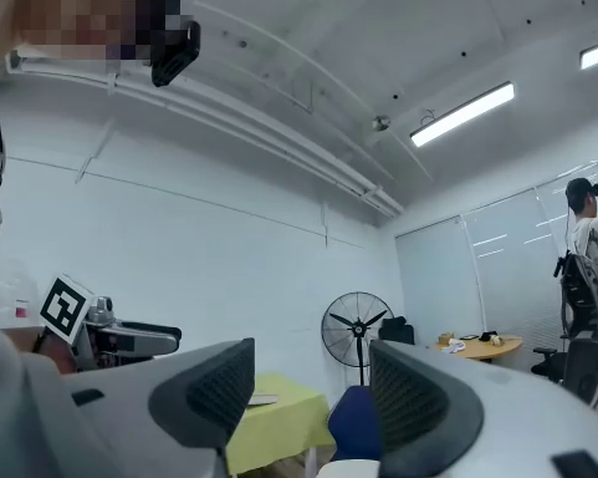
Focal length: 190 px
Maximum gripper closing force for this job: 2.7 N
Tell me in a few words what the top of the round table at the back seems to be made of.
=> Wood or wood-look laminate
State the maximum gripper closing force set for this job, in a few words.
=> 2.7 N
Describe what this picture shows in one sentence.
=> A wide-angle view past two dark-padded gripper fingers shows a white-walled room with a large black fan, a table with a yellow-green cover, a round wooden-topped table, and a person in a dark cap at the right.
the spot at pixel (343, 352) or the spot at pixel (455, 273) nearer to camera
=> The spot at pixel (343, 352) is the nearer one.
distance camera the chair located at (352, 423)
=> Looks like 0.70 meters.
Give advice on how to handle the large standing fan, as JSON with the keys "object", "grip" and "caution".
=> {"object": "standing fan", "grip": "hold it by the pole, not the wire cage", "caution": "make sure it is switched off and keep fingers away from the blades"}
